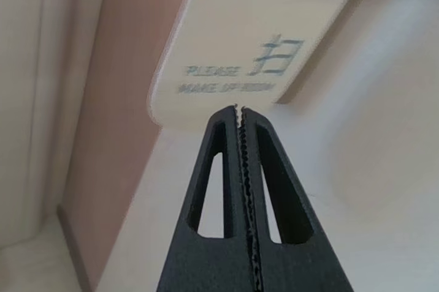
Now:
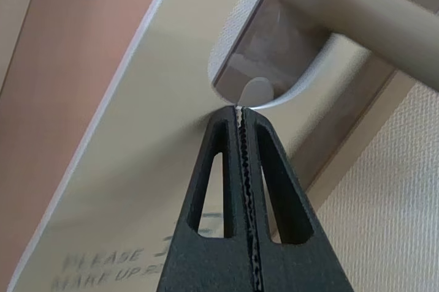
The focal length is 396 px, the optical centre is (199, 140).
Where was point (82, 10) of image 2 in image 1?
out of view
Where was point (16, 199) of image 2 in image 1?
[127, 56]
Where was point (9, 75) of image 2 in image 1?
out of view
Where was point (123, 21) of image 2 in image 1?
out of view
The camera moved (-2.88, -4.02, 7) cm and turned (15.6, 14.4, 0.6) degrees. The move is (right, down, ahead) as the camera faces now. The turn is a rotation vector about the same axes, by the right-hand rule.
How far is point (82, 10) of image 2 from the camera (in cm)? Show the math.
In image 1: out of view, so can't triangulate
Estimated depth ≈ 43.1 cm
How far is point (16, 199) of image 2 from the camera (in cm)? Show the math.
In image 1: (127, 56)
Lens distortion: small
Without the rotation = (127, 56) rotated by (-15.6, -14.4, -0.6) degrees = (19, 165)
Shift in y = 165 - 199 = -34 px
Pixels from centre = 165 - 140 = 25 px
Depth = (focal length × move down - pixels from centre × move ahead) / shift = (396 × (-4.02) - 25 × 7) / (-34) = (-1591.92 - 175) / (-34) = -1766.92 / (-34) = 52.0 cm
